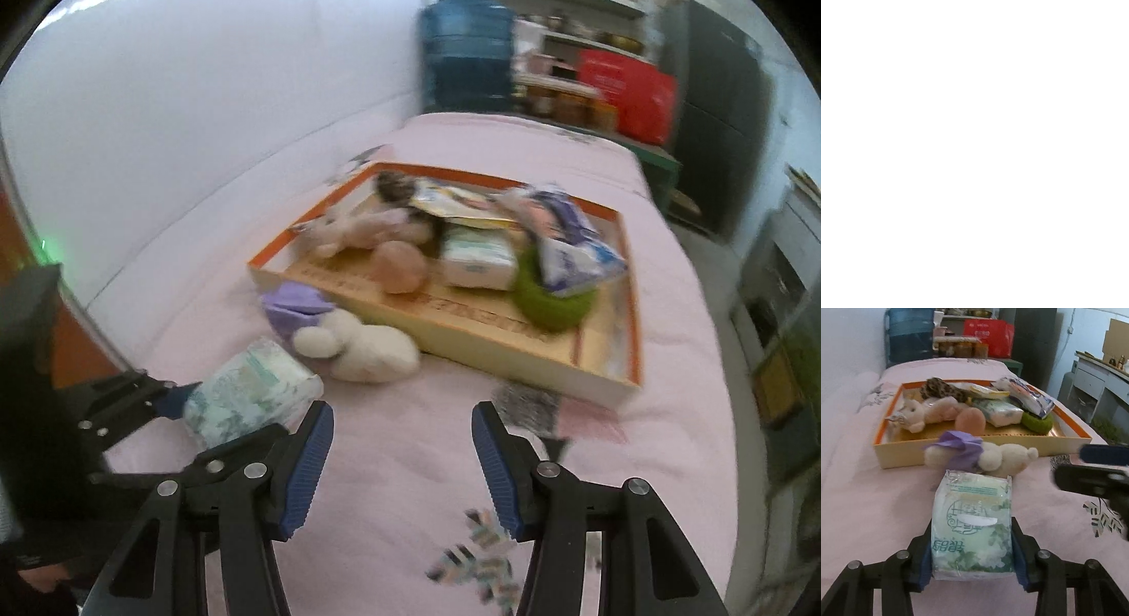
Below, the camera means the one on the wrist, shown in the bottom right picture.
the soft green-and-white plastic tissue pack at pixel 972,522, width
No need to be exact. -> 0.05 m
Could you work out the distance between the shallow orange-rimmed cardboard tray at pixel 906,453 and the soft green-and-white plastic tissue pack at pixel 972,522? No need to be exact. -> 0.11 m
What distance separates the shallow orange-rimmed cardboard tray at pixel 906,453 from the camera? No need to be exact. -> 0.17 m
